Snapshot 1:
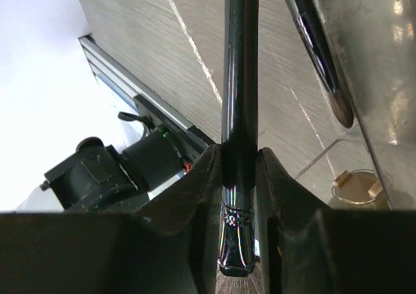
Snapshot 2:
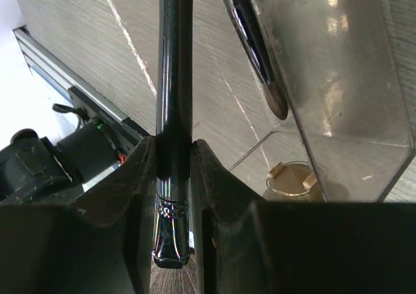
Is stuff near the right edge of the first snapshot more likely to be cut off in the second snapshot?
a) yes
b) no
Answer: b
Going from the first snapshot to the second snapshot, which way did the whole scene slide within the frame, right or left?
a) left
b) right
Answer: a
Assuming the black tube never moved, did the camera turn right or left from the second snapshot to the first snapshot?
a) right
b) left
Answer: b
